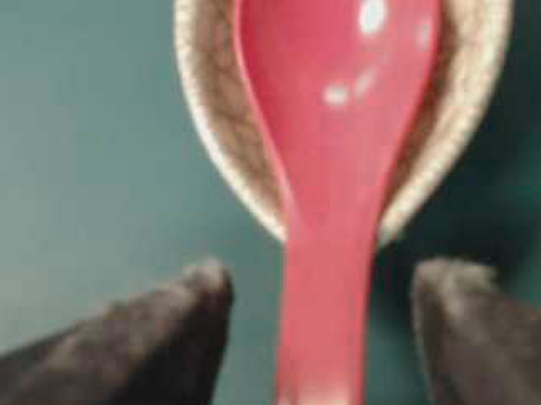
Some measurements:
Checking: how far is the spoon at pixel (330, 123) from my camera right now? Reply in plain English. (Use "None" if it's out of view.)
It's about 19.5 centimetres away.
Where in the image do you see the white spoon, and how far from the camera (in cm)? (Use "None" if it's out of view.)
None
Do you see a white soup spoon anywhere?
Nope.
